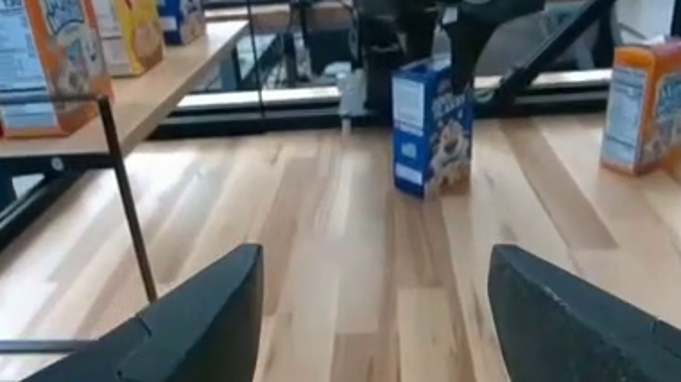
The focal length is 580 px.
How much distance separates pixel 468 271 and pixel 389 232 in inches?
3.44

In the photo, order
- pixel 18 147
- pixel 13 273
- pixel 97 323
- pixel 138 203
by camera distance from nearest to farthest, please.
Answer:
pixel 18 147, pixel 97 323, pixel 13 273, pixel 138 203

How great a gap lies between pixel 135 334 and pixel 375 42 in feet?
2.19

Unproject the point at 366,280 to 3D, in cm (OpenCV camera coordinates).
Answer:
(2.0, 6.9, 45.2)

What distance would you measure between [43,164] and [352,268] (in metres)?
0.24

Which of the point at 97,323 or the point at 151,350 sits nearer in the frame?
the point at 151,350

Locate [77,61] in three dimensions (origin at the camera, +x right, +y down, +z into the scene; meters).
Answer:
(-0.171, -0.084, 0.372)

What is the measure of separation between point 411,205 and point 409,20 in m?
0.17

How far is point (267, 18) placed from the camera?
5.766ft

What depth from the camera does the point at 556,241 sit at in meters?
0.48

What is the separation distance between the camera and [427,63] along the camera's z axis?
0.53 metres

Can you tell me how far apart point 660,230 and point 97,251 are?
48.4 centimetres

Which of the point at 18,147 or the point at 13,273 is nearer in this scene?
the point at 18,147

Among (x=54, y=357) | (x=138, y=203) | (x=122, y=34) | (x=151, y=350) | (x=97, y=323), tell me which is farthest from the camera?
(x=138, y=203)

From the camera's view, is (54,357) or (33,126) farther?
(54,357)

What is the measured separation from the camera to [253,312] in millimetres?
95

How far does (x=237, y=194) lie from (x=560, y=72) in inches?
19.36

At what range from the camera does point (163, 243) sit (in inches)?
20.83

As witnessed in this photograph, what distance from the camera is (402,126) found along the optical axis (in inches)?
21.66

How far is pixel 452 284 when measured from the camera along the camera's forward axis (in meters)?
0.44

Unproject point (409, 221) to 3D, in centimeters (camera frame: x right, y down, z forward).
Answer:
(6.2, 2.7, 52.7)

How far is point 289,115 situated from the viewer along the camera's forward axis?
2.524 ft

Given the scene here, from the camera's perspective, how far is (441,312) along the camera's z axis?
41.0cm
